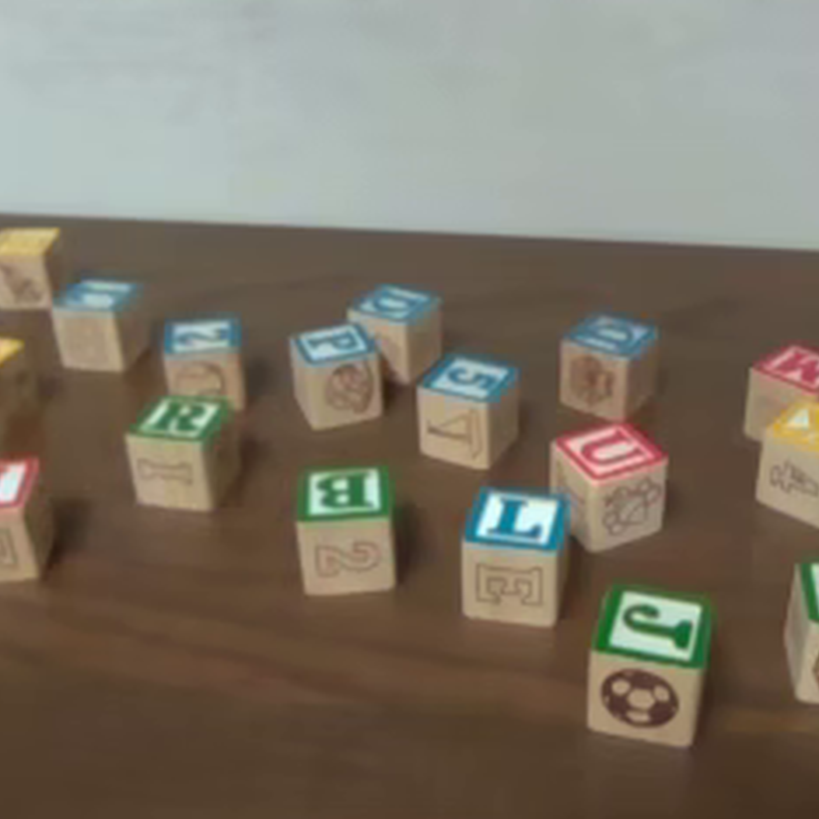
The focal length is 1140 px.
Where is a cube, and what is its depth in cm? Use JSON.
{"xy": [652, 631], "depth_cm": 31.3}
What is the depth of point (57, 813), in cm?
29.9
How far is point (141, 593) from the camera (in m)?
0.375
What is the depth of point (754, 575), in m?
0.379
